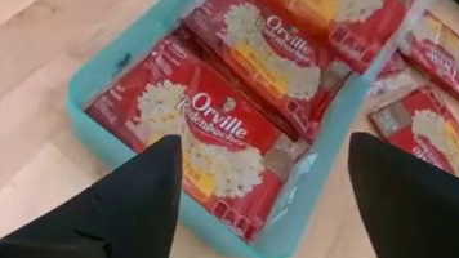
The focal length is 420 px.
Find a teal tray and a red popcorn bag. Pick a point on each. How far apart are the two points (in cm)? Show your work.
Teal tray: pixel (272, 248), depth ≈ 28.2 cm
Red popcorn bag: pixel (169, 97), depth ≈ 32.2 cm
Gap across the image ≈ 12.6 cm
Depth gap = 32.2 − 28.2 = 4.0 cm
Distance = √(gap across the image² + depth gap²) = √(12.6² + 4.0²) = 13.2 cm
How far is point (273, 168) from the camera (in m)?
0.33
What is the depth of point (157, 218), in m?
0.08
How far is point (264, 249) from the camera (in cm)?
28.9
